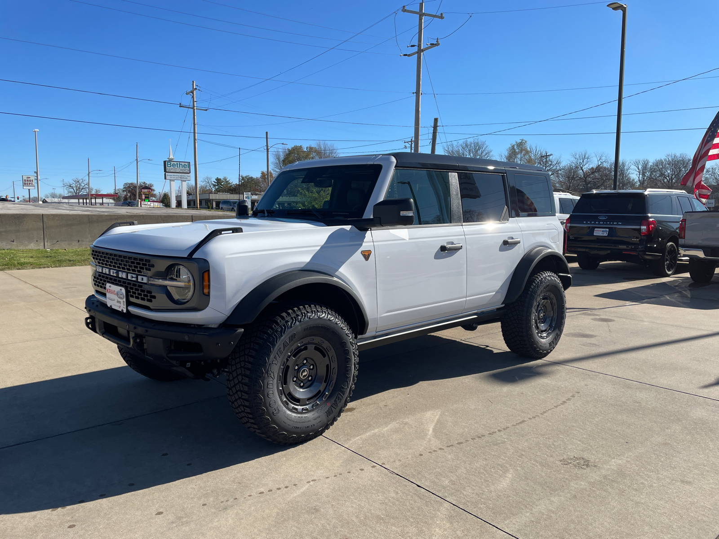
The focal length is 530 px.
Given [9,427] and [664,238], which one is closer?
[9,427]

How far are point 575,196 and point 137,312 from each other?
52.0 feet

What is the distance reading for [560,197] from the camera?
50.0 ft

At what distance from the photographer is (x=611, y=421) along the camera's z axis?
12.7ft

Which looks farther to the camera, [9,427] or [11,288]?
[11,288]

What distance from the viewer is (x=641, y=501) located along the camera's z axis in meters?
2.82

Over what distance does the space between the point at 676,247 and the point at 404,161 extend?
10963mm

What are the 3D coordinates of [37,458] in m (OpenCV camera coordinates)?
(-2.01, 1.18, 3.32)

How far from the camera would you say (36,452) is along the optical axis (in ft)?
11.1

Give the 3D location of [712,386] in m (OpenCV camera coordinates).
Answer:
(3.10, 1.03, 4.65)

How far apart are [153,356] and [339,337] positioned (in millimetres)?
1186

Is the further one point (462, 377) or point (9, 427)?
point (462, 377)

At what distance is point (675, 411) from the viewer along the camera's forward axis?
4082 mm

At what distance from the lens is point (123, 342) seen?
3492 millimetres

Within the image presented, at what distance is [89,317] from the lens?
395 centimetres

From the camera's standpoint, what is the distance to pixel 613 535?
2.53 meters

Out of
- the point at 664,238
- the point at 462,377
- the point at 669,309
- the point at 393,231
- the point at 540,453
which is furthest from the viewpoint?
the point at 664,238

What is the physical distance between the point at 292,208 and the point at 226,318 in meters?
1.59

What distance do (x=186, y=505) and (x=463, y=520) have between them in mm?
1436

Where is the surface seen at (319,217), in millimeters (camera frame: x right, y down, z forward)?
(-319, -415, 4203)

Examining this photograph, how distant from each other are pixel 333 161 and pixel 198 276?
6.33 feet

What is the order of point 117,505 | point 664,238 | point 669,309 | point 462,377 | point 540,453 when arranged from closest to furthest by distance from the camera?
point 117,505, point 540,453, point 462,377, point 669,309, point 664,238

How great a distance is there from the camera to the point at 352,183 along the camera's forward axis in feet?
14.1
